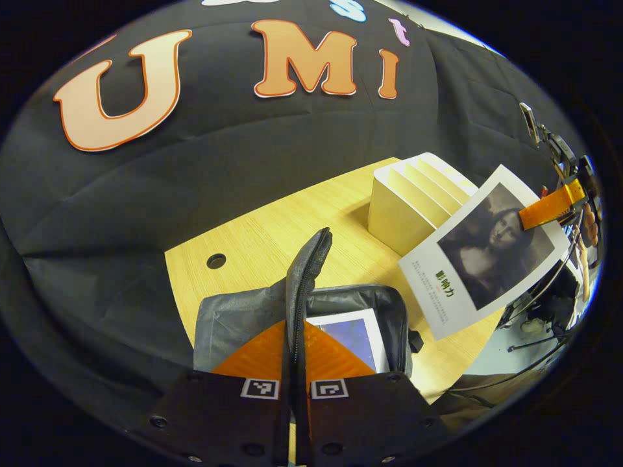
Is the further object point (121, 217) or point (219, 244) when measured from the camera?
point (219, 244)

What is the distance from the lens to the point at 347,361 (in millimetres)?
84

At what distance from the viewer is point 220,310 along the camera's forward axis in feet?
1.215

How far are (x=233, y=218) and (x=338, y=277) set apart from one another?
0.408m

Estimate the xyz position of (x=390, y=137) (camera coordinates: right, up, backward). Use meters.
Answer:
(0.402, 0.540, -0.878)

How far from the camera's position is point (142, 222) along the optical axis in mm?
434

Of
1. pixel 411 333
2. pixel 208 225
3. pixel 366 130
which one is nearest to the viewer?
pixel 411 333

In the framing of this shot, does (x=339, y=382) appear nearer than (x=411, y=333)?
Yes

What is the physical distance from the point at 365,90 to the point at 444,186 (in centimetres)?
47.4

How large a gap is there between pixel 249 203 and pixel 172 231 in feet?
0.891

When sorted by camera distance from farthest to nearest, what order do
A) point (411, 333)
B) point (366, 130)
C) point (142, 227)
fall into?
point (366, 130)
point (142, 227)
point (411, 333)

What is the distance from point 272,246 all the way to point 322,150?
0.434 metres

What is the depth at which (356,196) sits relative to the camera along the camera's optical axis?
0.756 meters

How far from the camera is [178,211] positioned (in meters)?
0.498

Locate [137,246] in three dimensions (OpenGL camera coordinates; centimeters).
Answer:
(-51.7, -4.1, -45.9)

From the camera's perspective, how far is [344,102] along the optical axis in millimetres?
578

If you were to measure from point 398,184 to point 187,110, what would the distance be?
57.9 cm

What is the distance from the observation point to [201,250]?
0.549 meters

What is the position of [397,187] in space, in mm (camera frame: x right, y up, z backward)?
(246, 147, -544)

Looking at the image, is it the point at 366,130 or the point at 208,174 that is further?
the point at 366,130

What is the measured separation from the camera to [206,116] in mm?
369

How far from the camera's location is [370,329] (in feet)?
1.164

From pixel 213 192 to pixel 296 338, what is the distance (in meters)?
0.549
